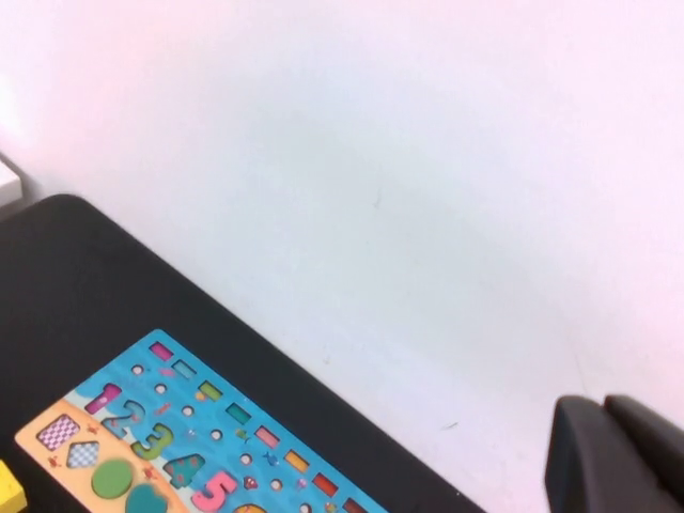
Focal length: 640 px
the spot at pixel (555,109) to the board at (172,410) straight line (cm): 43.8
farther from viewpoint the board at (172,410) vs the spot at pixel (555,109): board at (172,410)
the spot at pixel (653,426) or the spot at pixel (235,479) farther away: spot at pixel (235,479)
range to the spot at pixel (96,227) (cm): 73.9
distance from the spot at pixel (576,376) to the spot at pixel (96,227) (cm): 53.0
farther one between the spot at pixel (424,27) and the spot at pixel (576,376): spot at pixel (576,376)
